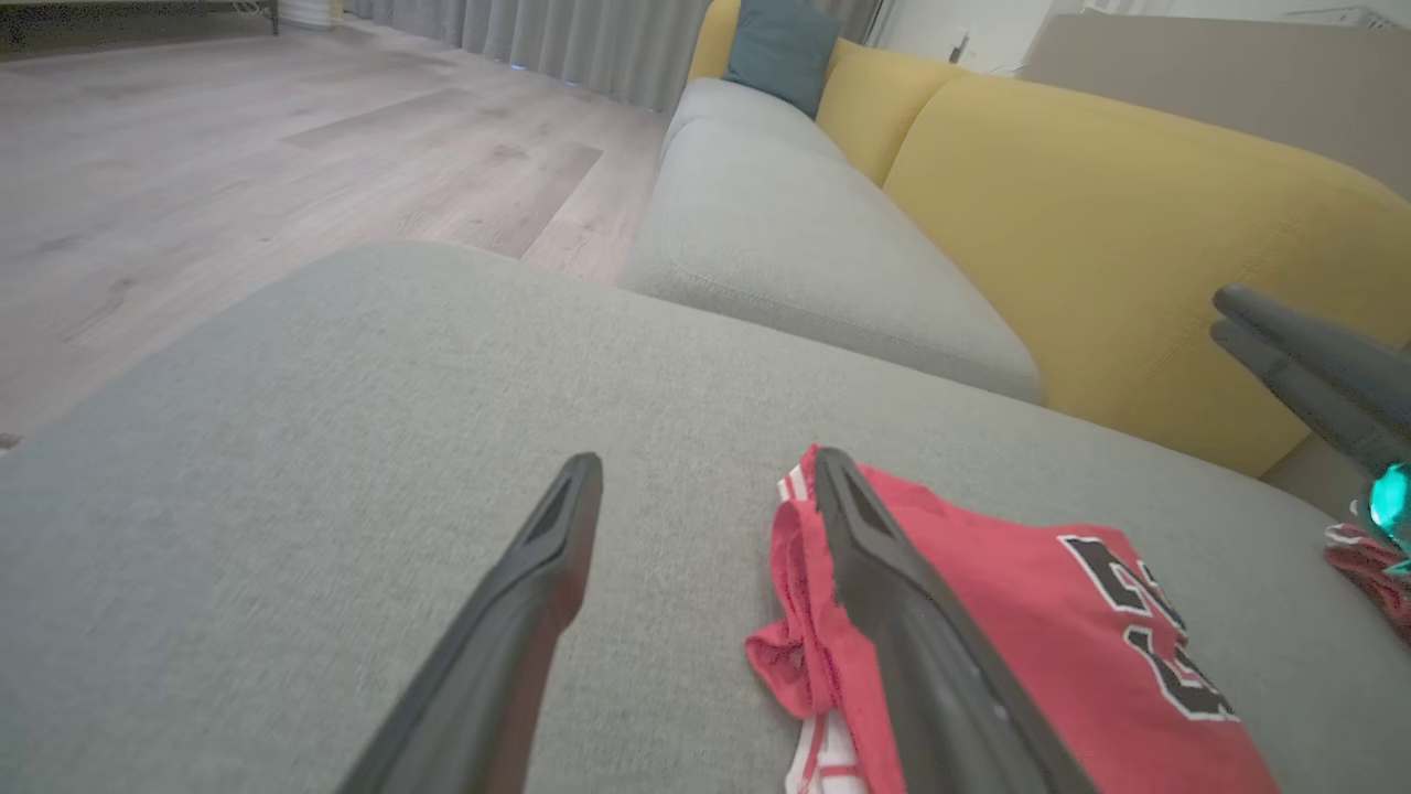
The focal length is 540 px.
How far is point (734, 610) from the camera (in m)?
0.23
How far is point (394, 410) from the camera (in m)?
0.26
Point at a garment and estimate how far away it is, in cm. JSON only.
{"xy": [1055, 588], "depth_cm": 22.5}
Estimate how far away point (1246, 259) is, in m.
0.55
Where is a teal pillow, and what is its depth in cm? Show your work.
Location: (786, 34)
Endpoints: (734, 38), (826, 65)
Size in pixels = sqrt((826 - 734)^2 + (65 - 38)^2) = 96 px
Real size ≈ 42.6 cm
Depth = focal length * real size / size in pixels = 540 * 42.6 / 96 = 239.6 cm
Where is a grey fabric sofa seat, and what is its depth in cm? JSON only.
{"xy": [267, 505], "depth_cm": 20.6}
